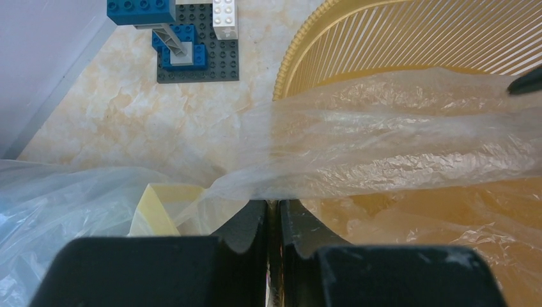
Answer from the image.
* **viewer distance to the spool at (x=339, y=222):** not in view
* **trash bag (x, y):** (x=383, y=147)
